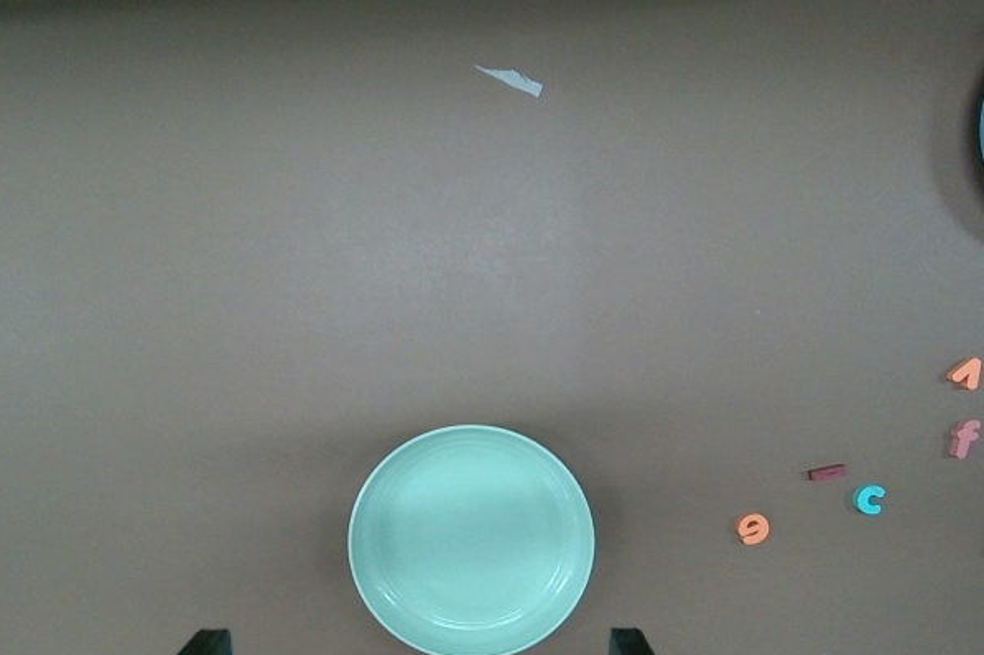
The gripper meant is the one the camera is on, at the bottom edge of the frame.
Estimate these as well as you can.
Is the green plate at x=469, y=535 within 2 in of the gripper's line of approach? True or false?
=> False
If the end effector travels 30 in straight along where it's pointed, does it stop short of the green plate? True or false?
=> False
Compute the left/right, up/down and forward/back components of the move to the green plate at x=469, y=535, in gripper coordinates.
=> 0.6 in to the right, 3.2 in down and 14.2 in forward
